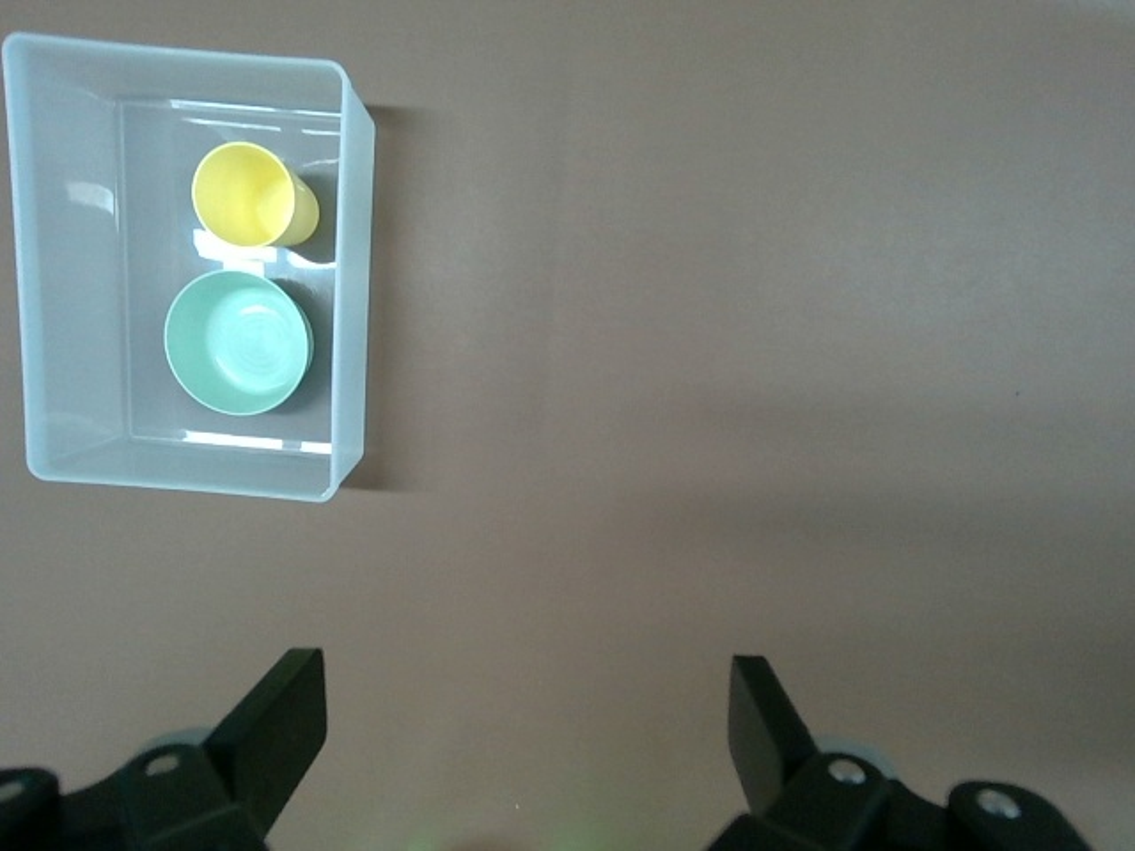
Please tell me the depth of the yellow cup as seen from the camera. Use a full sentence. -> The yellow cup lies at roughly 562 mm from the camera.
How wide must the gripper open to fit around the mint-green bowl? Use a full sentence. -> The breadth of the mint-green bowl is about 119 mm.
The yellow cup seen at x=250, y=199 is how far from the mint-green bowl seen at x=238, y=337? Use a full sentence. -> The segment joining the mint-green bowl seen at x=238, y=337 and the yellow cup seen at x=250, y=199 has a length of 120 mm.
